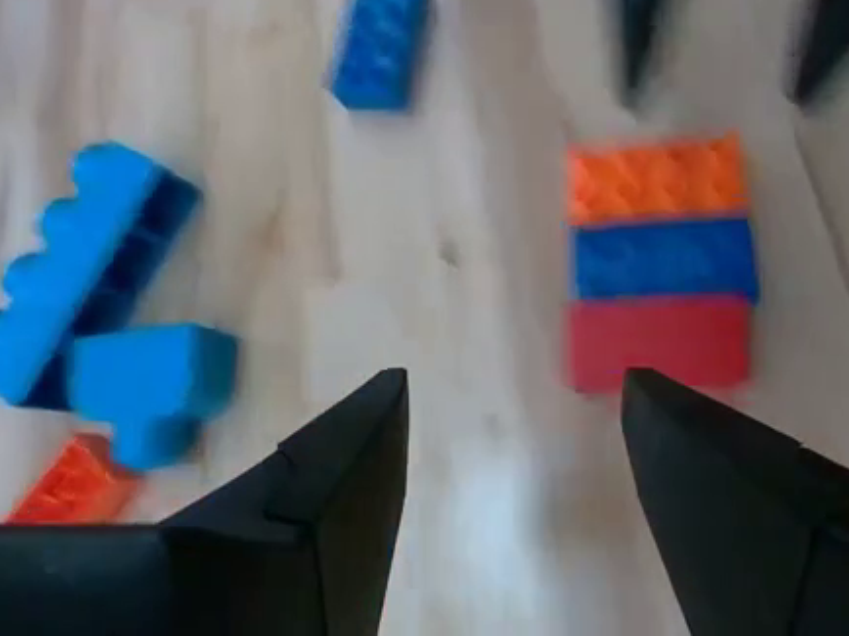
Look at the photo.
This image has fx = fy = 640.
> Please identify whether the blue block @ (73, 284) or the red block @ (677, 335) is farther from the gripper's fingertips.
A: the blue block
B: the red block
A
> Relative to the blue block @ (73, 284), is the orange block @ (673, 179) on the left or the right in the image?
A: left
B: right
B
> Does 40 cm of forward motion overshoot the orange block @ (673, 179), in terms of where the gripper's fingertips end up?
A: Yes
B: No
A
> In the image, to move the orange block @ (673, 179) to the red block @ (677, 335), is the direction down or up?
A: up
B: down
B
